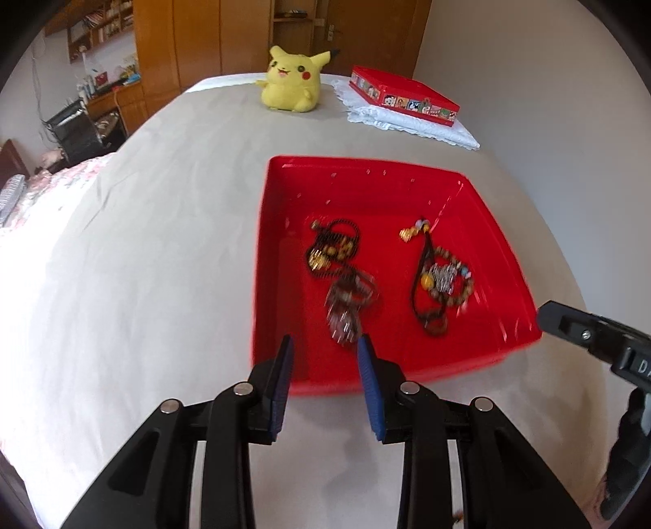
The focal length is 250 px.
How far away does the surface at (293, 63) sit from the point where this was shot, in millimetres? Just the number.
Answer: 358
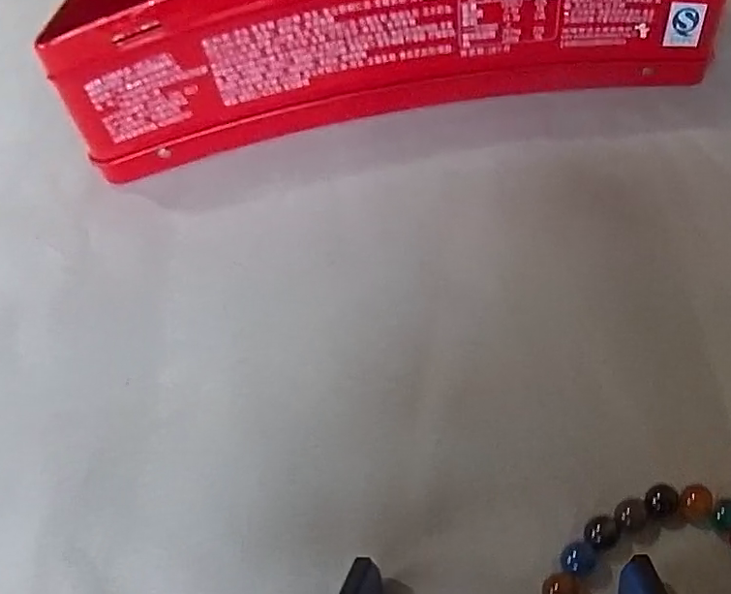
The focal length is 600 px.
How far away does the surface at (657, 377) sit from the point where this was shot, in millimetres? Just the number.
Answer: 136
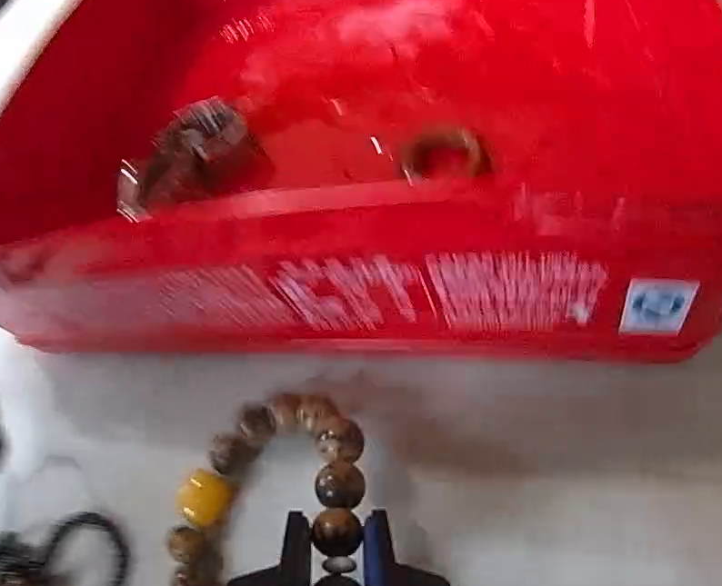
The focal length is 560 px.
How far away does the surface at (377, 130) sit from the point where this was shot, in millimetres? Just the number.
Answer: 200
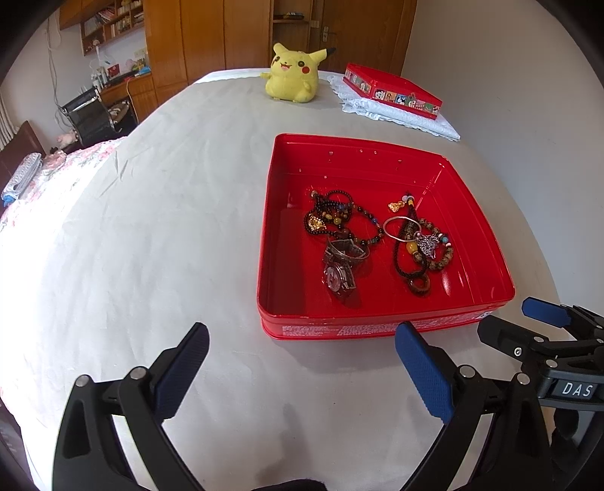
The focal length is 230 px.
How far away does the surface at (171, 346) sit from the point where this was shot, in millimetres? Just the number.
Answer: 182
